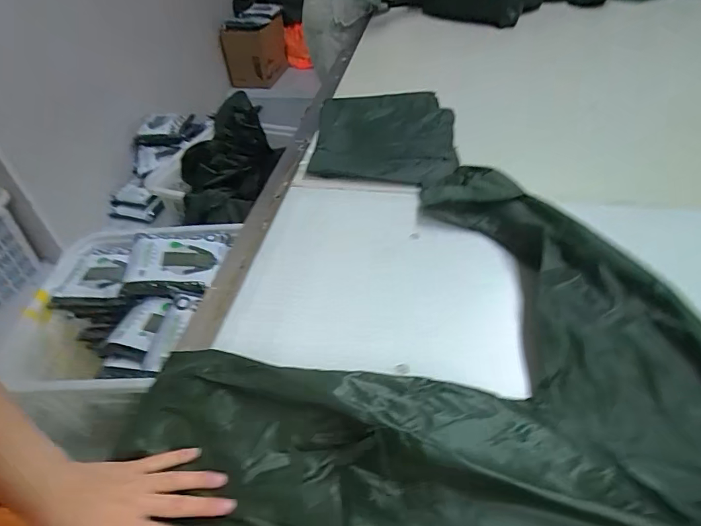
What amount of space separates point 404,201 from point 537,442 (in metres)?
0.443

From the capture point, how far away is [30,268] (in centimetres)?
171.5

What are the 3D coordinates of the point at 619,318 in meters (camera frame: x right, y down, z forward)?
(0.290, 0.060, 0.467)

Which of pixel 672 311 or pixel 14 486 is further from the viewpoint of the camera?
pixel 672 311

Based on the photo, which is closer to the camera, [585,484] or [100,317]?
[585,484]

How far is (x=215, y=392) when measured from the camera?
1.536 ft

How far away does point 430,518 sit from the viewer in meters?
0.375

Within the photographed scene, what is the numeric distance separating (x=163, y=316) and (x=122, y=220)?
105.9cm

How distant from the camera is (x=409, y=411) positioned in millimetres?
409

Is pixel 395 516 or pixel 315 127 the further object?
pixel 315 127

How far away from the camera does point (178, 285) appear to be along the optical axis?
1.167 meters

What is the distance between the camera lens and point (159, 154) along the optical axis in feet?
6.721

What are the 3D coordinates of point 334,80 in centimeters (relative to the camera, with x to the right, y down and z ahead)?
(-4.4, -51.3, 121.8)

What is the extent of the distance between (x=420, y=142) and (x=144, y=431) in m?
0.681

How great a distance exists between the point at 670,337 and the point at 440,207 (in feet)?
1.128

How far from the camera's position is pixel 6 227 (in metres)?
1.585

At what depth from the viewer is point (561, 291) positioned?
514mm

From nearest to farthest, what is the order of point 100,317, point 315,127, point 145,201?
point 315,127 → point 100,317 → point 145,201

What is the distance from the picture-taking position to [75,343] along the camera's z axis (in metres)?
1.267

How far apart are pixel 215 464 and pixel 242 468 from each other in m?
0.028

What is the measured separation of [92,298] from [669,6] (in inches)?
77.70

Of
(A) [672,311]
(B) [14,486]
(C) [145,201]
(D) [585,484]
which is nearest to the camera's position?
(B) [14,486]

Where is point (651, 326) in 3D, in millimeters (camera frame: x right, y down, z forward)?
(330, 69, 473)
